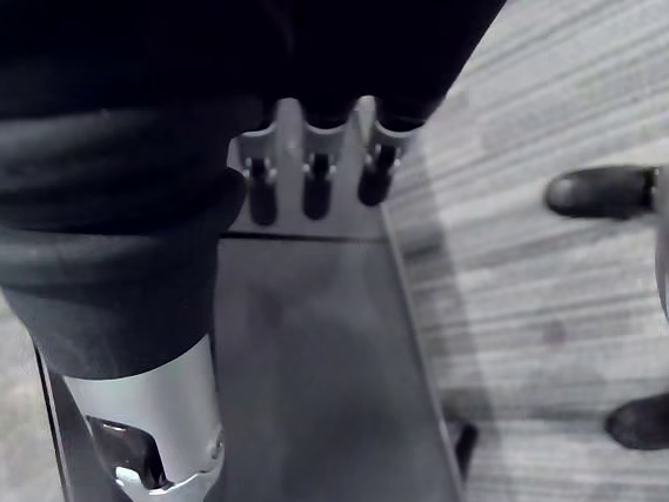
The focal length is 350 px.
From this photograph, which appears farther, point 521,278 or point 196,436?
point 521,278

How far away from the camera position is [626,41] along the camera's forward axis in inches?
19.17

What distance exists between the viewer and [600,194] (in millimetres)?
498

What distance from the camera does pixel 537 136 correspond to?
541 mm

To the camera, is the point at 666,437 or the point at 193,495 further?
the point at 666,437

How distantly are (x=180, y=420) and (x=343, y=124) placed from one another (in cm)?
10.0

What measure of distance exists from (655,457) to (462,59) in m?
0.659

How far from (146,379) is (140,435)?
0.013m

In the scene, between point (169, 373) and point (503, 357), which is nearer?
point (169, 373)

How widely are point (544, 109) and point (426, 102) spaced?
53.7 centimetres

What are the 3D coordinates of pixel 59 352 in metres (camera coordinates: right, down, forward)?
(-0.049, 0.018, 0.059)

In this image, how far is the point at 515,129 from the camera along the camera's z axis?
21.76 inches

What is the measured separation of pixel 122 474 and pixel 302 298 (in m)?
0.200

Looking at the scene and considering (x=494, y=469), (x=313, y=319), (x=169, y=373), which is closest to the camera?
(x=169, y=373)

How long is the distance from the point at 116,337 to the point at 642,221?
63.5cm

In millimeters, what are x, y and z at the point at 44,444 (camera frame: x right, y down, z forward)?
(-106, 71, 121)

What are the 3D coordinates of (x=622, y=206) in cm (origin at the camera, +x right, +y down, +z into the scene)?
(37.2, -5.8, 48.8)

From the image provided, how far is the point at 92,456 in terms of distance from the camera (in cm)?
13.3

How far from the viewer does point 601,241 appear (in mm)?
522

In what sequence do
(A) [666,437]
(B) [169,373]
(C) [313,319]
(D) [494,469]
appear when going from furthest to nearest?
1. (D) [494,469]
2. (A) [666,437]
3. (C) [313,319]
4. (B) [169,373]

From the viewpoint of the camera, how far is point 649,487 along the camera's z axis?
19.72 inches

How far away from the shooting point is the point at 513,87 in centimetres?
55.0

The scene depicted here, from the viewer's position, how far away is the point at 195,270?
6.5 cm
